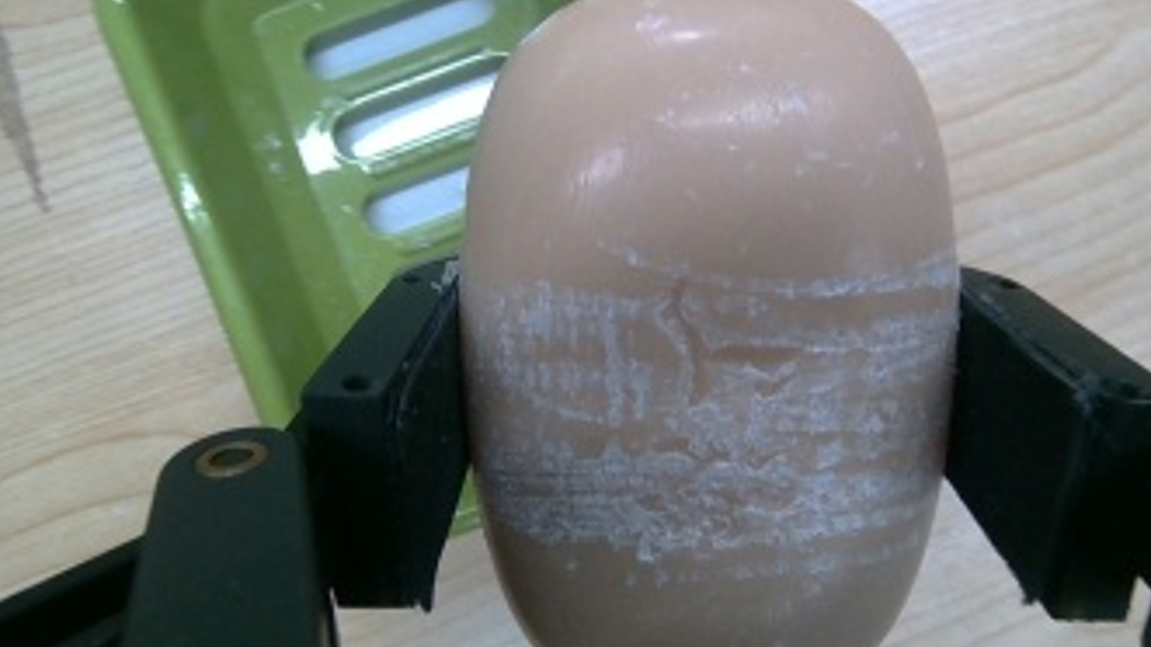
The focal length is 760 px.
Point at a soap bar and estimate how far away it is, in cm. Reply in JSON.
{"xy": [711, 276], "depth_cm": 6.8}
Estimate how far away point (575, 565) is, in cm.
7.5
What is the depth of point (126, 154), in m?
0.170
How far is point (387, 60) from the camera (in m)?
0.160
